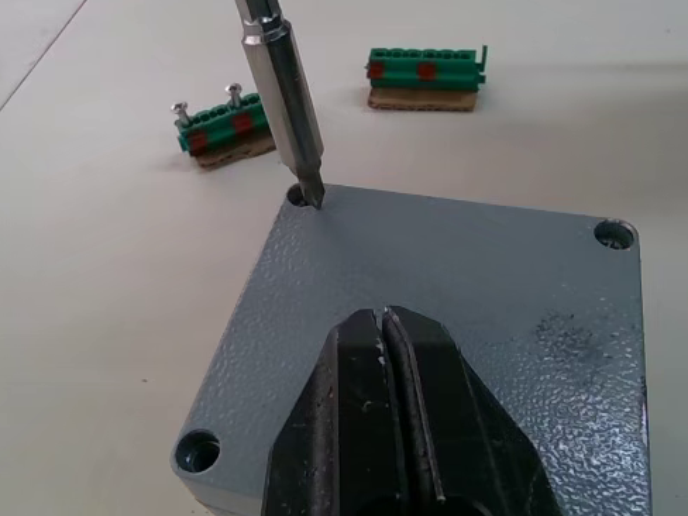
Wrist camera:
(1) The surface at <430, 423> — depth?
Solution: I'd say 6.7 centimeters.
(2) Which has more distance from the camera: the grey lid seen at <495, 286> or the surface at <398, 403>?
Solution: Farther: the grey lid seen at <495, 286>
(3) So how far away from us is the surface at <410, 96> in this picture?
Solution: Estimated at 24.5 centimeters.
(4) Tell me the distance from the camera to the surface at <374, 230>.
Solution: It's 12.4 centimeters away.
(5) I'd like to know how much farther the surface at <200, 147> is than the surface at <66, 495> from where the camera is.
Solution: The surface at <200, 147> is 7.6 centimeters farther back.
